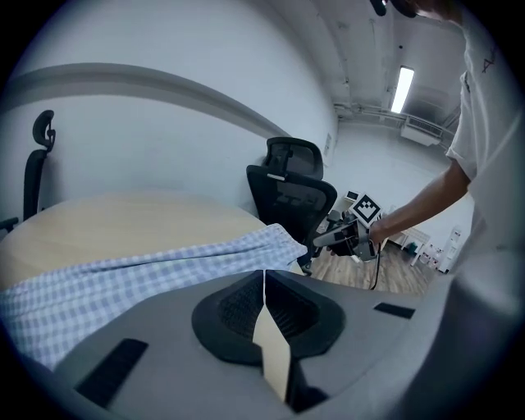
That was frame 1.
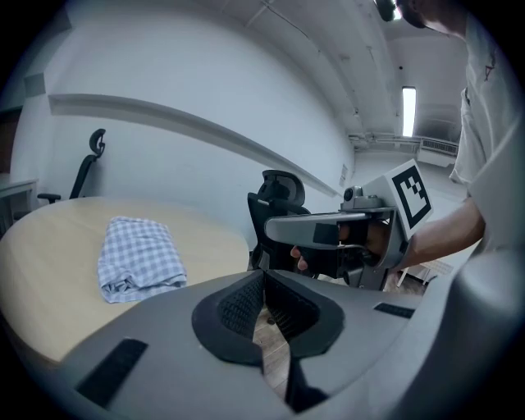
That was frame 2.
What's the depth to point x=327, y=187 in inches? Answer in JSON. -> {"estimate_in": 99.5}
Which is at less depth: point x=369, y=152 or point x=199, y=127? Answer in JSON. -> {"estimate": "point x=199, y=127"}
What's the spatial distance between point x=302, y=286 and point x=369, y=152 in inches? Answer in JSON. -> {"estimate_in": 179.1}
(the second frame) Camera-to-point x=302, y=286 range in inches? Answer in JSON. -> {"estimate_in": 2.9}
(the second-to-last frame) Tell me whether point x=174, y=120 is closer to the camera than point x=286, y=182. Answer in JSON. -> {"estimate": false}
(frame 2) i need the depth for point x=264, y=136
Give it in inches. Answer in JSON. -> {"estimate_in": 51.4}
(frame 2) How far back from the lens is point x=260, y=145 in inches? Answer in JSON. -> {"estimate_in": 52.5}
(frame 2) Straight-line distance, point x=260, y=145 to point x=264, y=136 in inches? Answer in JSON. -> {"estimate_in": 4.6}
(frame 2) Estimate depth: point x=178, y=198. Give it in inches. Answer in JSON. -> {"estimate_in": 42.4}
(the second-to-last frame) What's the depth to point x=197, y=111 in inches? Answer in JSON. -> {"estimate_in": 31.5}
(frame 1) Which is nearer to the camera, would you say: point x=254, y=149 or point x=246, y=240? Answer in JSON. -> {"estimate": "point x=246, y=240"}
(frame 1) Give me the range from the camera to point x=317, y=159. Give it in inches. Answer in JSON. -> {"estimate_in": 20.3}
